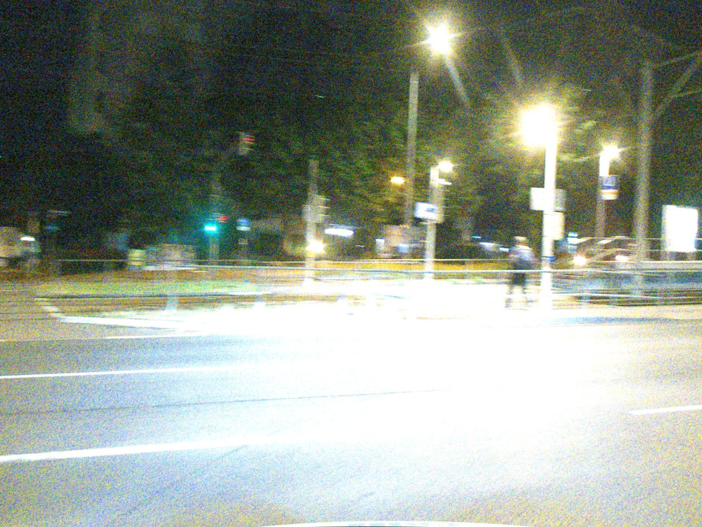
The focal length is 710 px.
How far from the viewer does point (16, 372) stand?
8239 millimetres

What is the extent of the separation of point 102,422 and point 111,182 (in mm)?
41752

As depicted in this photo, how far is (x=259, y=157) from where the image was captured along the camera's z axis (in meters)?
42.9

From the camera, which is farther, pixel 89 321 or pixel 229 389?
pixel 89 321

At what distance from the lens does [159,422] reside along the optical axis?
6146mm

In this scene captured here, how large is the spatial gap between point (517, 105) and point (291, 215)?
1725cm

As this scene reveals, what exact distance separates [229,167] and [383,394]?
38651 millimetres

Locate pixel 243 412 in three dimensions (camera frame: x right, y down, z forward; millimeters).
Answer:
(-972, 1283, 6454)

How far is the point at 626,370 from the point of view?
30.0 feet

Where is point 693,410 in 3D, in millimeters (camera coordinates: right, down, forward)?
(3440, 1410, 7050)

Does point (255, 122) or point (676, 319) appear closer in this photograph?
point (676, 319)

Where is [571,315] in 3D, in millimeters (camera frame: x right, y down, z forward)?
(4448, 1003, 14245)

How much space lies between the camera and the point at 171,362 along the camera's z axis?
29.6 feet

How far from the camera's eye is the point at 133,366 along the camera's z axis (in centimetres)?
868

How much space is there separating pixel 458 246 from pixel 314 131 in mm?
21998

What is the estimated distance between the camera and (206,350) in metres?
9.98

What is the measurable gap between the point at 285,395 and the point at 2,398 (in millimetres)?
2717

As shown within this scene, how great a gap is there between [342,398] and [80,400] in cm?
255

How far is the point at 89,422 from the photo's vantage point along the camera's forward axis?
604 cm

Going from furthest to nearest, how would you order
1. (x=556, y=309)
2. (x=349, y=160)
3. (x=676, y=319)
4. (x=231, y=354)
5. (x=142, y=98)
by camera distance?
(x=349, y=160), (x=142, y=98), (x=556, y=309), (x=676, y=319), (x=231, y=354)

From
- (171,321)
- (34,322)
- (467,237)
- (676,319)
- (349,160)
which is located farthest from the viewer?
(467,237)

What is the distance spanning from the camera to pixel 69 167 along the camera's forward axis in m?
44.1

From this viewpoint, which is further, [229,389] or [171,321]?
[171,321]
